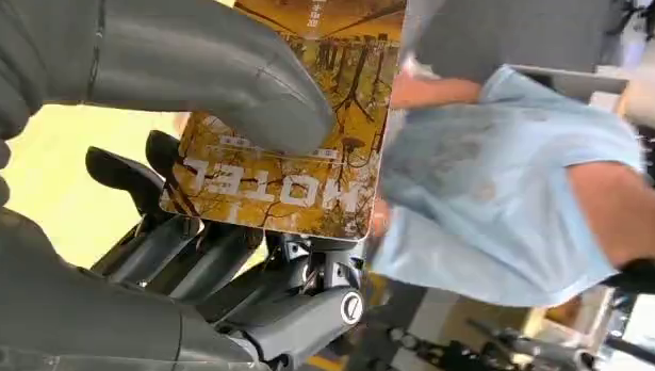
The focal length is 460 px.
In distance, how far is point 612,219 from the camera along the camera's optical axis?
72.8cm

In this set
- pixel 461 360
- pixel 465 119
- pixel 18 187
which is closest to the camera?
pixel 18 187

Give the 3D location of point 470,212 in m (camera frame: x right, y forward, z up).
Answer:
(0.234, 0.759, -0.045)

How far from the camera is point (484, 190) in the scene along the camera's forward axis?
76.0 centimetres

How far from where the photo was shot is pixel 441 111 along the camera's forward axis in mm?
899

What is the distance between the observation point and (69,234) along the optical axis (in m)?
0.369

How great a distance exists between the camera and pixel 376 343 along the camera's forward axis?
2.182m

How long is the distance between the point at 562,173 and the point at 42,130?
72.9 cm

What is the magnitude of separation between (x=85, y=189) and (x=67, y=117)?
5.9cm

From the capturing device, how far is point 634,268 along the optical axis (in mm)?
744

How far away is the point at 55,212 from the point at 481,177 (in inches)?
24.64

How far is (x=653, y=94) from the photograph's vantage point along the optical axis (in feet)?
8.905

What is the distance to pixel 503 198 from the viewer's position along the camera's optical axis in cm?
75.0

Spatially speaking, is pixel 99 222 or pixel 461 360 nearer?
pixel 99 222

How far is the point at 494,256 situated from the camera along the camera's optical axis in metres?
0.743

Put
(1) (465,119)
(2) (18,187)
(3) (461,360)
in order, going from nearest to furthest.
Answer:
(2) (18,187) < (1) (465,119) < (3) (461,360)

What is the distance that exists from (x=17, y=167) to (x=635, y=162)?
878 millimetres

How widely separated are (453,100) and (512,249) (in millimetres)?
323

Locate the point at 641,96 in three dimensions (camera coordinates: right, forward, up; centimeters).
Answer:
(186.1, 274.8, 52.6)

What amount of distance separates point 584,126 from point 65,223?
0.797m

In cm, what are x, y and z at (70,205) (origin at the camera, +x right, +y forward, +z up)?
(-20.5, 36.5, -1.6)
